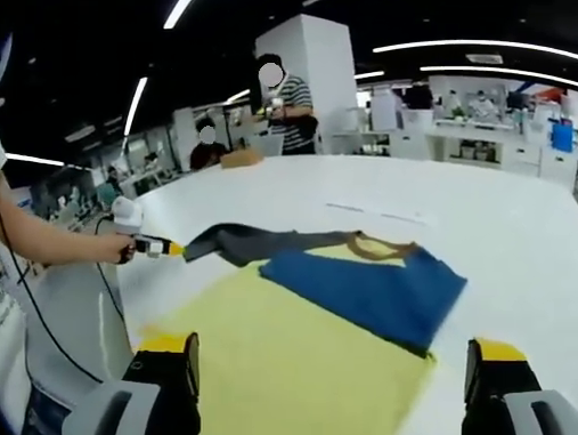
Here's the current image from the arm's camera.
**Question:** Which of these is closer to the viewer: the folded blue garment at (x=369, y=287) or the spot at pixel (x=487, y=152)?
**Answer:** the folded blue garment at (x=369, y=287)

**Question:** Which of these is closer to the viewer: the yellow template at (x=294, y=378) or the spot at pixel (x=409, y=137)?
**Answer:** the yellow template at (x=294, y=378)

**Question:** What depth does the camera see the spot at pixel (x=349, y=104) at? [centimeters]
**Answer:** 315.7 centimeters

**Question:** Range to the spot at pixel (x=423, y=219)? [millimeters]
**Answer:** 463 millimeters

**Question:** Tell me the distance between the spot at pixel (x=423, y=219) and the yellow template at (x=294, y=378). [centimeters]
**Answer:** 41.4 centimeters

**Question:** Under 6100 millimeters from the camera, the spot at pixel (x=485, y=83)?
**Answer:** yes

